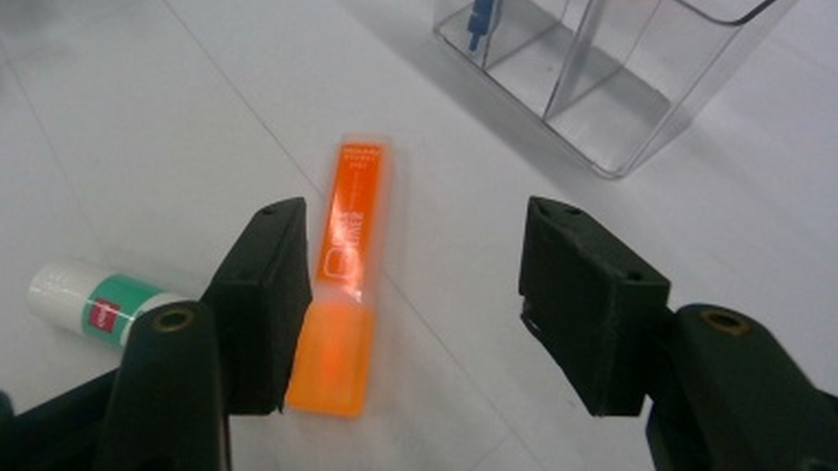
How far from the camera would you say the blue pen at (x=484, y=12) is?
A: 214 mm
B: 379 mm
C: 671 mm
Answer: A
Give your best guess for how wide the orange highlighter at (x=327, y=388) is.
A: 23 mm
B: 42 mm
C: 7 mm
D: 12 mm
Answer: A
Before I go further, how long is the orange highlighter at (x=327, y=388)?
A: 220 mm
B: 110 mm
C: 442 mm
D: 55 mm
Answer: B
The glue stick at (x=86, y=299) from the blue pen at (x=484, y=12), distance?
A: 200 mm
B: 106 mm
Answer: A
